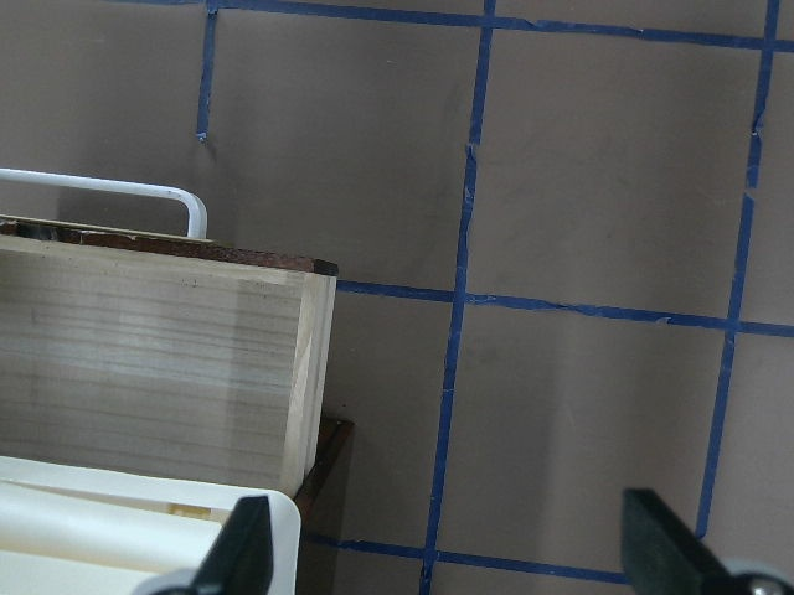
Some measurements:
Question: In tool terms, how much left/right and up/down until the tool tip points at the white bar handle? Use millimeters. Use signs: + is right and down.
Answer: -143, -94

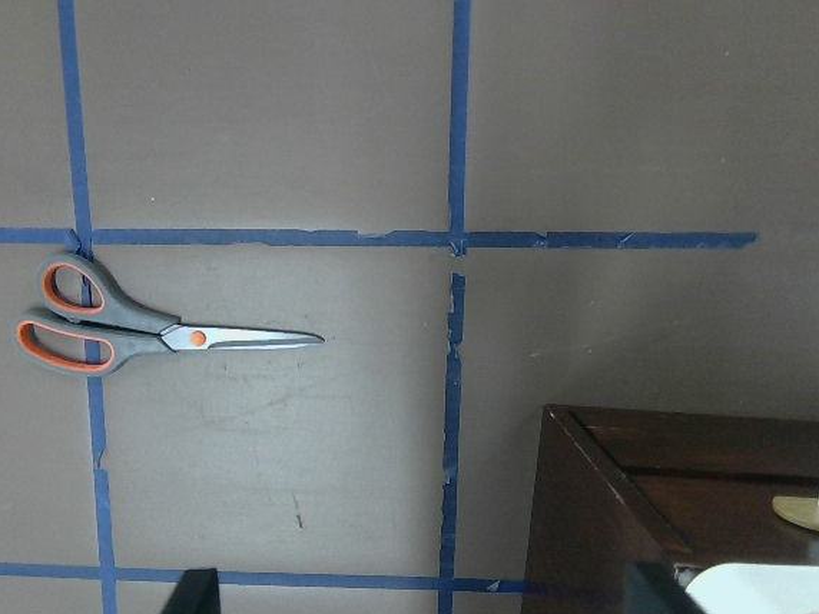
Question: In tool terms, how much left/right and up/down until the tool tip points at the scissors? Use millimeters. Use signs: + is right and down.
Answer: -173, -39

